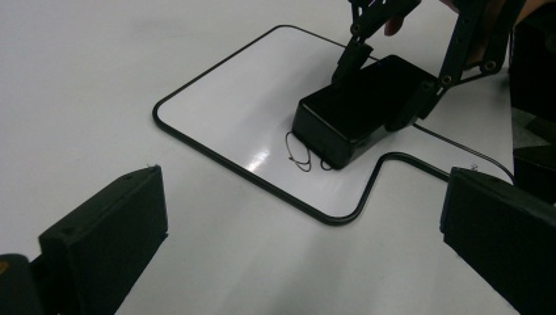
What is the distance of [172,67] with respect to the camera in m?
0.25

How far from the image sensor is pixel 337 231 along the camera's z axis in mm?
165

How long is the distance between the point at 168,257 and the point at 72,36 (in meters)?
0.24

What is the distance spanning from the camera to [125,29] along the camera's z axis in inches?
11.02

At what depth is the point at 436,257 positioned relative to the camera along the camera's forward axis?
0.16 m

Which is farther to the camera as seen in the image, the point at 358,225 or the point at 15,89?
the point at 15,89

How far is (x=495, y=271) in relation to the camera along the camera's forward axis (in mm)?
68

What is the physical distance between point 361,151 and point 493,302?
0.11 meters

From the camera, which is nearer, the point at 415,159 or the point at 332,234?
the point at 332,234

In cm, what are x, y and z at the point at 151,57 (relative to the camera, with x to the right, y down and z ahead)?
(-11.4, -9.1, 25.5)

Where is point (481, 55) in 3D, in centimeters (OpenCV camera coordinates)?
(12.2, -6.1, 16.9)

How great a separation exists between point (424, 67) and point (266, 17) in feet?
0.61

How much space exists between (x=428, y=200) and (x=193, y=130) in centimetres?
16.6

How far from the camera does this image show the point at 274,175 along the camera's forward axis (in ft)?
0.60

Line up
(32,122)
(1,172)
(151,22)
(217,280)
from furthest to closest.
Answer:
(151,22) > (32,122) > (1,172) > (217,280)

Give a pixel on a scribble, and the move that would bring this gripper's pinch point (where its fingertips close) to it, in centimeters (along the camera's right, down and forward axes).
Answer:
[298, 146], offset (0.5, -1.6, 8.8)

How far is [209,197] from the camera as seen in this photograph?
6.66 inches

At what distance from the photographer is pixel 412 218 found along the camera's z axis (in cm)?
17.8
